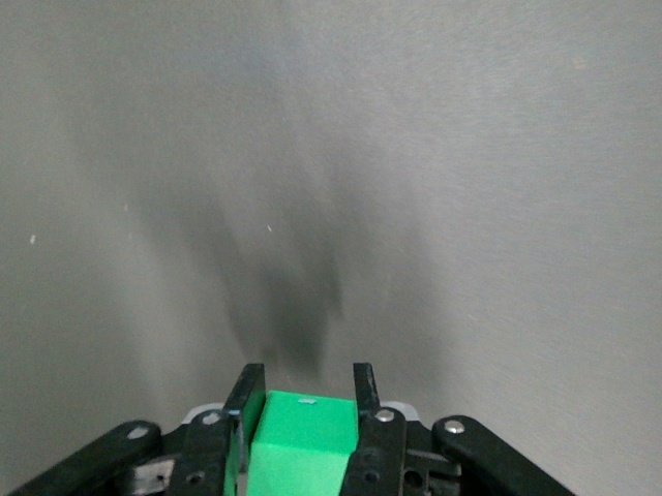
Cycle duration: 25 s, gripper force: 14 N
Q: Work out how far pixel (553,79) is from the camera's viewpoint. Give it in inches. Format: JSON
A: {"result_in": 6.2}
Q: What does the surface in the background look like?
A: It is a plain grey, slightly shiny surface with blurry dark reflections and a few small specks.
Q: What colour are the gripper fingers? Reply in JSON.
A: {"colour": "black"}
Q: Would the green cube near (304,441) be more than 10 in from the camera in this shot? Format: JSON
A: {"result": false}
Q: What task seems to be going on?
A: A gripper seems to be grasping or holding a block.
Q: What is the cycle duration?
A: The cycle duration is 25 s.
